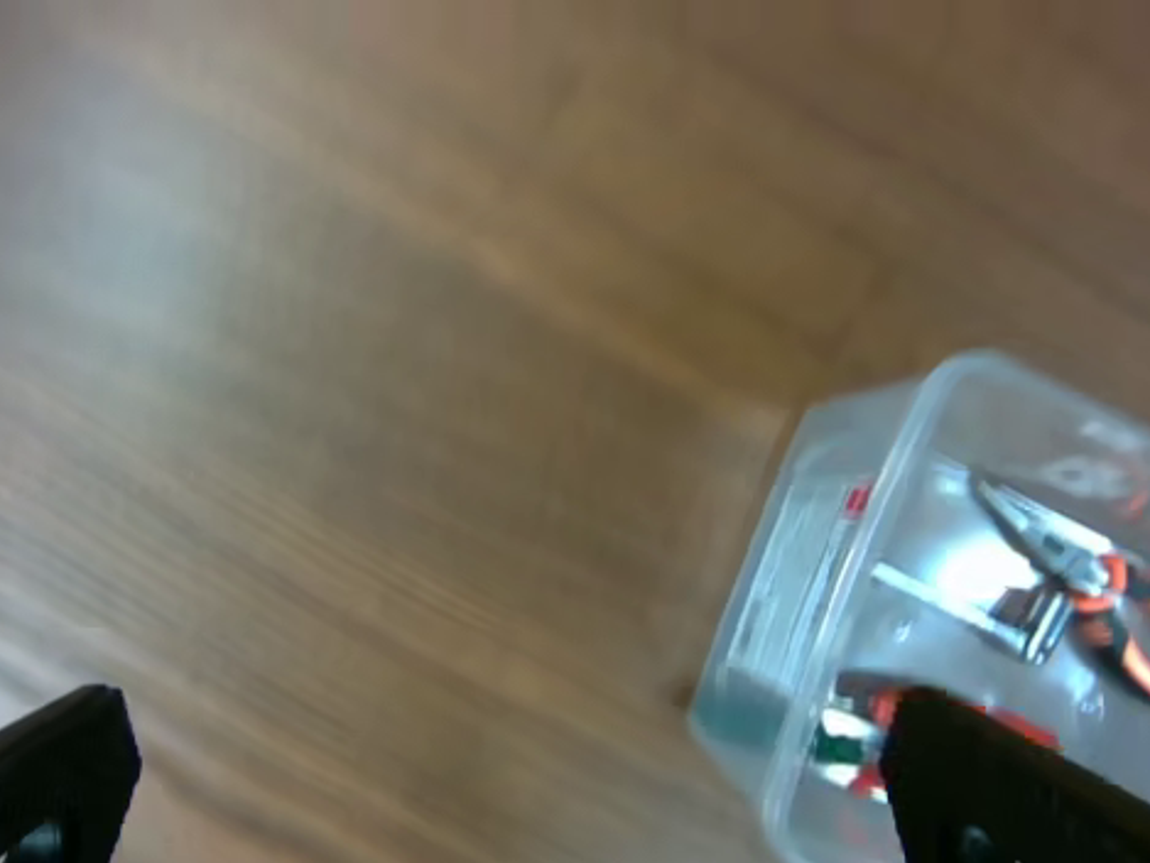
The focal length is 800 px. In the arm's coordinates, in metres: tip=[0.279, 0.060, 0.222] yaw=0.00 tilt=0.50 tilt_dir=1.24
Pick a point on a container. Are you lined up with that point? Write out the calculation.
Container: pixel (866, 516)
Spot straight below the gripper: (410, 531)
Gap right in the image ≈ 0.144 m
Gap up in the image ≈ 0.013 m
Image right, in the arm's axes = (cos(yaw), sin(yaw)) = (cos(0.00), sin(0.00)) = (1.000, 0.000)
Image up, in the arm's axes = (-sin(yaw), cos(yaw)) = (0.000, 1.000)
Move = gap right × image right + gap up × image up = 0.144 × (1.000, 0.000) + 0.013 × (0.000, 1.000) = (0.144, 0.013) m
Target = tip + move = (0.279, 0.060) + (0.144, 0.013) = (0.423, 0.073) m
Distance to move = √(0.144² + 0.013²) = 0.145 m
Lined up (within 0.02 m)? 0.145 ≥ 0.02, so no
